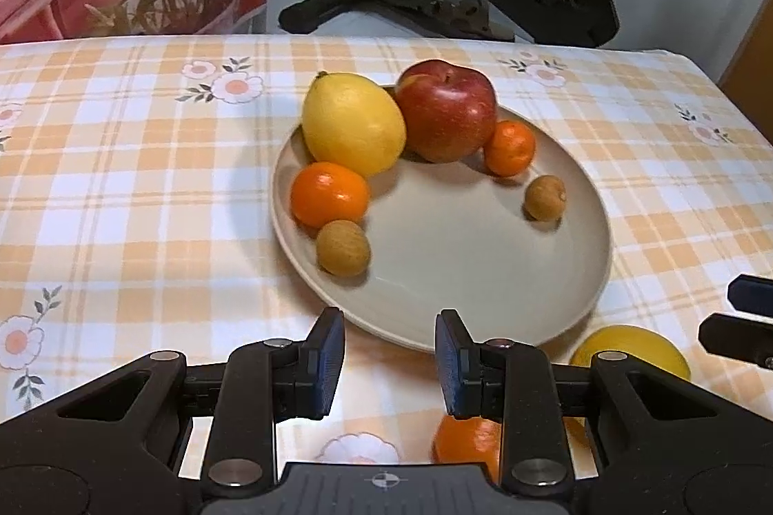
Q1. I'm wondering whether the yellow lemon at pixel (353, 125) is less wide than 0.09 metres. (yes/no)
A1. Yes

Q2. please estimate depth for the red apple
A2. Approximately 0.288 metres

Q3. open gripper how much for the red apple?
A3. Approximately 0.056 metres

